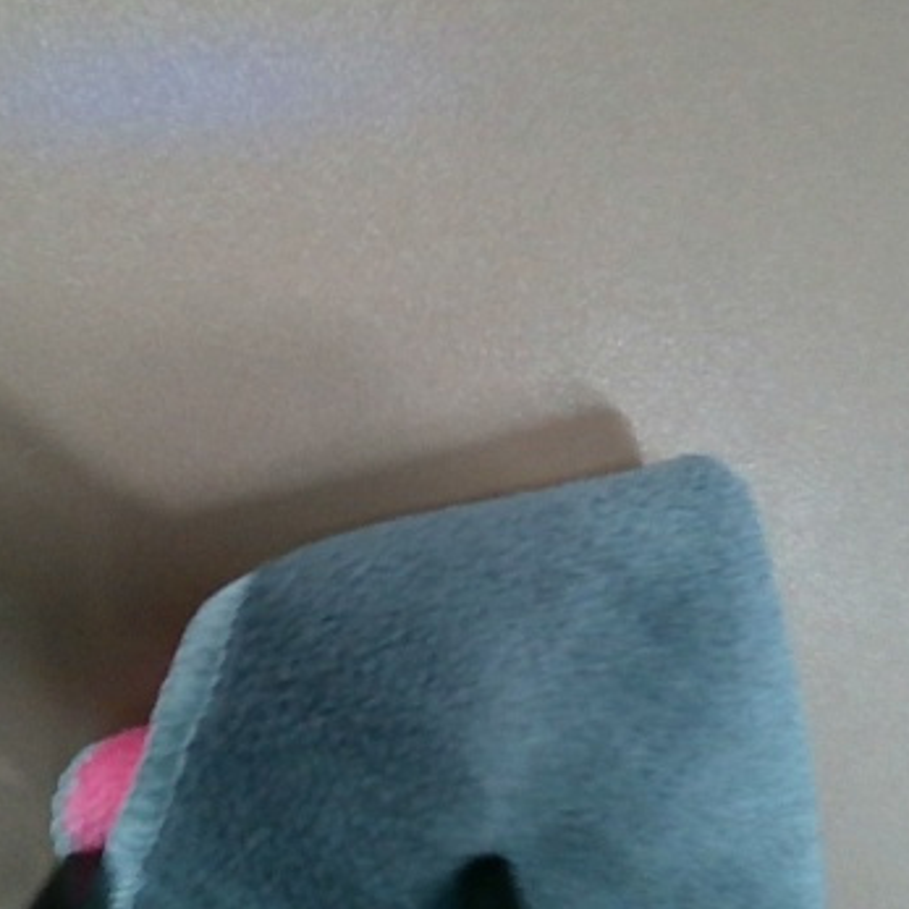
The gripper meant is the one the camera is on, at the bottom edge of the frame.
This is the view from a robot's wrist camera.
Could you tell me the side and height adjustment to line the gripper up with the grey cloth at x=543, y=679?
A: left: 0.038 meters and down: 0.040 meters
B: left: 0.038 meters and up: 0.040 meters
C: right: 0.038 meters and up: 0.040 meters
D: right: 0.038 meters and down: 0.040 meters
C
